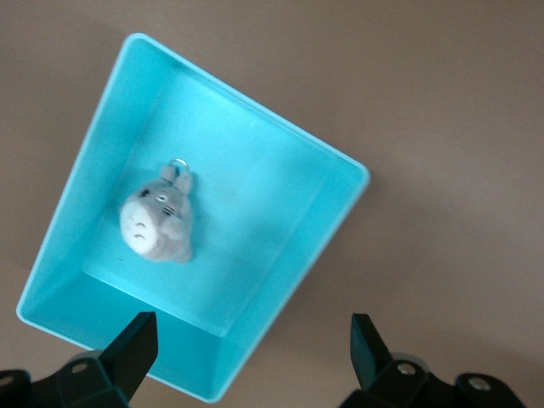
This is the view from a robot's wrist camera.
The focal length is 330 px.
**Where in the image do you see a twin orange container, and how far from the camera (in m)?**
I don't see a twin orange container.

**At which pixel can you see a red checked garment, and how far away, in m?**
I'd need a view that shows the red checked garment, and this one doesn't.

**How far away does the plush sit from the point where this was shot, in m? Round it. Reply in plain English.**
In this image, the depth of the plush is roughly 0.35 m.

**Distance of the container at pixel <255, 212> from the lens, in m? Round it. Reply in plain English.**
The container at pixel <255, 212> has a depth from the camera of 0.42 m.

